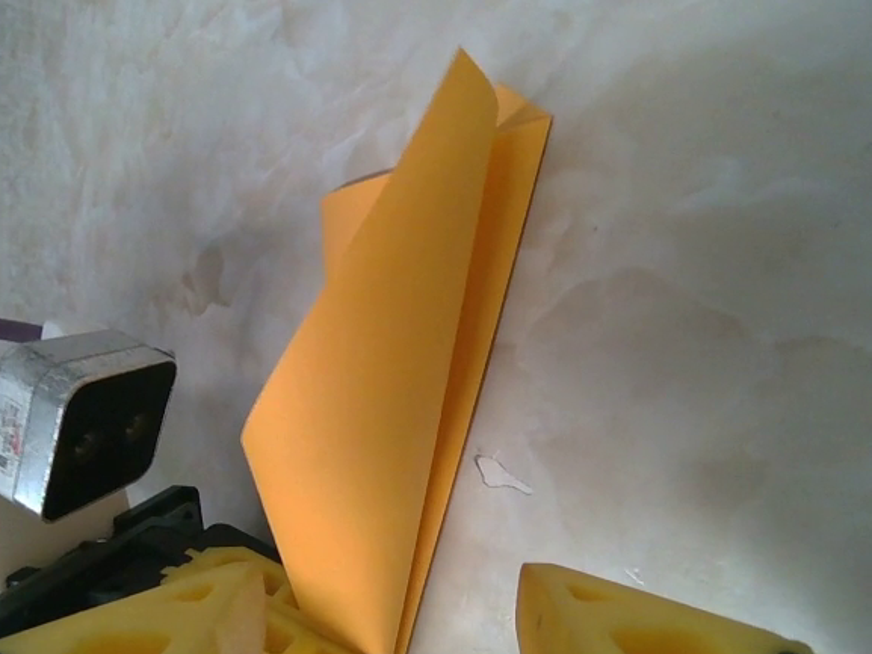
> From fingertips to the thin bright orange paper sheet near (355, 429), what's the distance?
Roughly 4.2 cm.
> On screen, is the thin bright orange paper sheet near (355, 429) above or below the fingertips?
Above.
